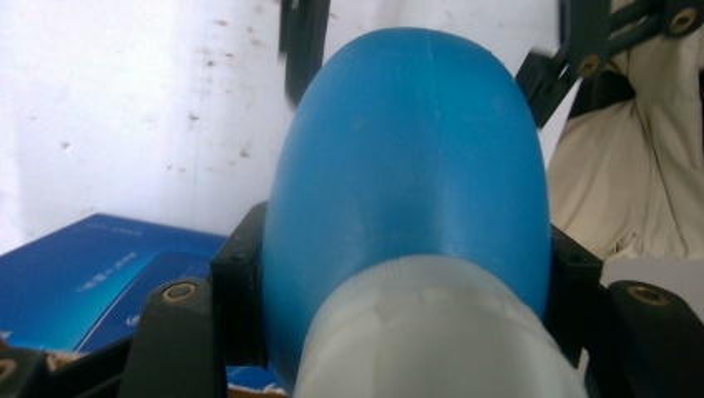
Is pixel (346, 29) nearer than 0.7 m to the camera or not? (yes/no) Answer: Yes.
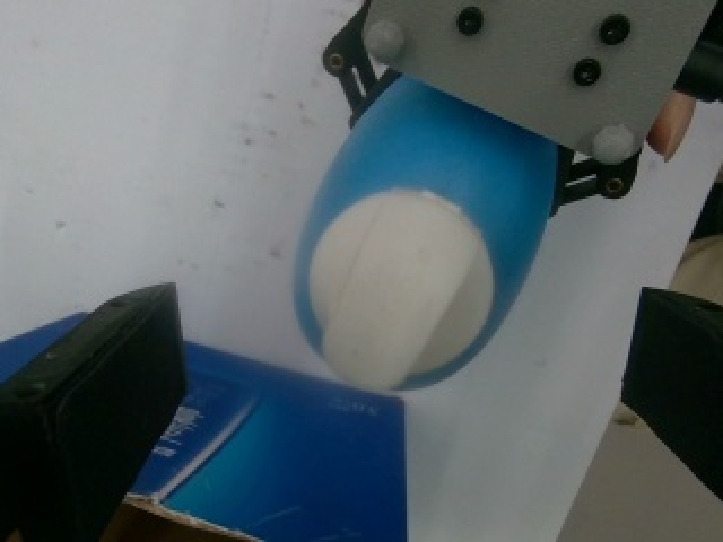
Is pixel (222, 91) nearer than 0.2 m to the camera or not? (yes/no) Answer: No.
